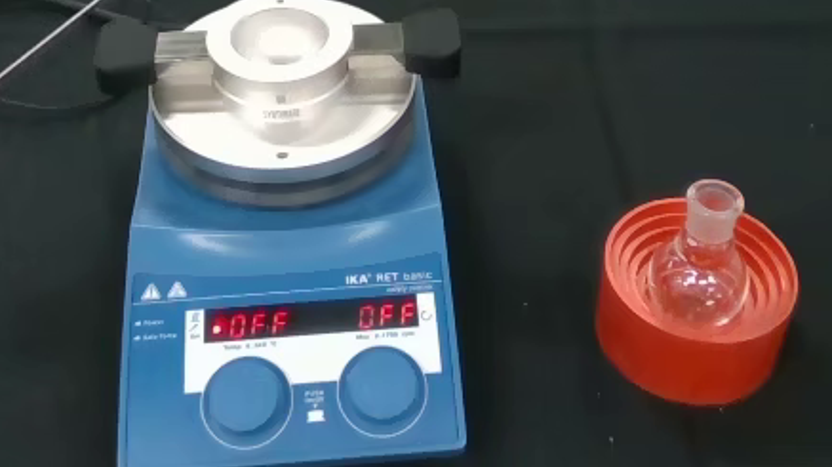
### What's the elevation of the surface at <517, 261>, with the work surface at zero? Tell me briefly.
It's 0.000 m up.

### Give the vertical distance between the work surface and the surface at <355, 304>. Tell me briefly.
Its height is 0.049 m.

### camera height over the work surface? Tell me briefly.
It's 0.496 m up.

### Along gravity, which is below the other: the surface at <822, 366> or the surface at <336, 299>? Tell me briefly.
The surface at <822, 366> is lower.

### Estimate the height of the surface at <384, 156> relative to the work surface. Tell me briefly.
It's 0.072 m up.

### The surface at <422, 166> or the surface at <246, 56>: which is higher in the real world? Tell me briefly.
The surface at <246, 56> is higher.

